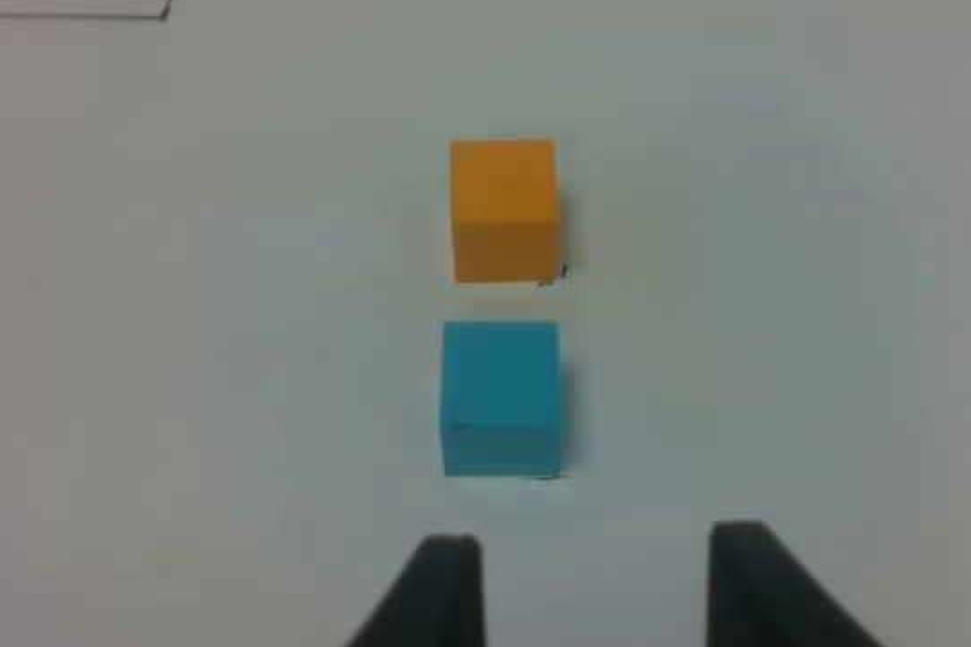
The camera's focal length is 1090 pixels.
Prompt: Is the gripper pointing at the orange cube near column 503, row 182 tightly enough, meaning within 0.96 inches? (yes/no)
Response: No

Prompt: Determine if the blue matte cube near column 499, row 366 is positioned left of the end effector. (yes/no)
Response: Yes

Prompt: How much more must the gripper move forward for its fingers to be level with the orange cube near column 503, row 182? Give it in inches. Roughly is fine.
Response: 12 inches

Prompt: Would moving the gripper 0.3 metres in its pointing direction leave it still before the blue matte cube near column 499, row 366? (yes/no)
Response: No

